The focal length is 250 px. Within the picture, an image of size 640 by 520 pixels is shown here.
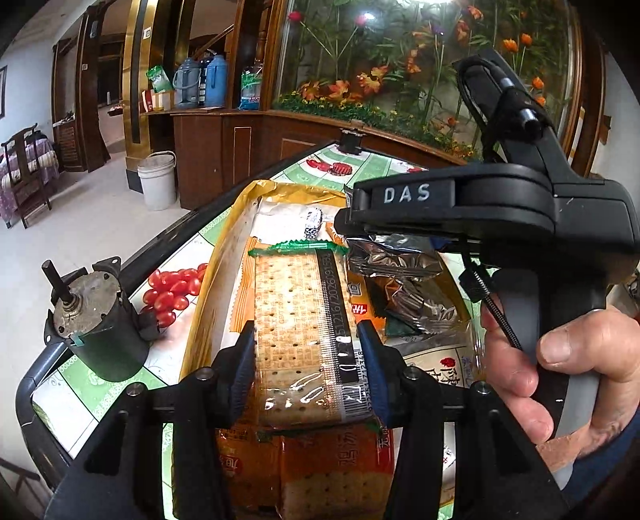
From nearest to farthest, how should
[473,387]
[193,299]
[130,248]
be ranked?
[473,387] → [193,299] → [130,248]

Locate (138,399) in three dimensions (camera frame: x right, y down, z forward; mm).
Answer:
(-56, 45, 58)

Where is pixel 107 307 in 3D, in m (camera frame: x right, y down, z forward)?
(-0.112, 0.025, 0.103)

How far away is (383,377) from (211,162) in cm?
154.8

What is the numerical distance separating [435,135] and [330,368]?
1.39 meters

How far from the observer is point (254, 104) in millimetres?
1203

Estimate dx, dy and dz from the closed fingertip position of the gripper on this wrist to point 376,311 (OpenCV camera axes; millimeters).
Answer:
(45, -3, 26)

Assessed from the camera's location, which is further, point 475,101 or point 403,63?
point 403,63

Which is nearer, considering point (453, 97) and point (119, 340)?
point (119, 340)

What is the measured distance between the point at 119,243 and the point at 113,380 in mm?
1611

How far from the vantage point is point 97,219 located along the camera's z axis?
4.663 ft

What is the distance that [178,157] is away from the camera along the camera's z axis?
139.1cm

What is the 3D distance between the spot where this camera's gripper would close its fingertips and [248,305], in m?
0.04

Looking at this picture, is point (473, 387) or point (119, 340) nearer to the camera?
point (473, 387)

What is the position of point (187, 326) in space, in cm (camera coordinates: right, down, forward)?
(-9.0, 4.8, 16.5)

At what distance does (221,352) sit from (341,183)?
0.37 metres

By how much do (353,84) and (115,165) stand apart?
9.709ft

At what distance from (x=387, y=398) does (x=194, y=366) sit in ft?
0.30

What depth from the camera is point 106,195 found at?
169.7 centimetres

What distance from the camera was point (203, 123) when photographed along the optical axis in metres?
1.19

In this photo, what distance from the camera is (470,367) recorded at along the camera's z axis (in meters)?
0.12

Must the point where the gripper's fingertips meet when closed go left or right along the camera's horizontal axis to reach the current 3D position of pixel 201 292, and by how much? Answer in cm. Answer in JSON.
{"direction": "left", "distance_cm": 6.1}

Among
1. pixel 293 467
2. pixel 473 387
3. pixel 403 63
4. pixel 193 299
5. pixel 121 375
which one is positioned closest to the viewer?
pixel 473 387

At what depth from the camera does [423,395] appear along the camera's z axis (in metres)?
0.06

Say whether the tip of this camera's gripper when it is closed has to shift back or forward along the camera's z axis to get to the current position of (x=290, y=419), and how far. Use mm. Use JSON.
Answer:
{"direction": "back", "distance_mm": 44}

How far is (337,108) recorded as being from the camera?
1.14 metres

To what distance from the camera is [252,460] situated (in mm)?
87
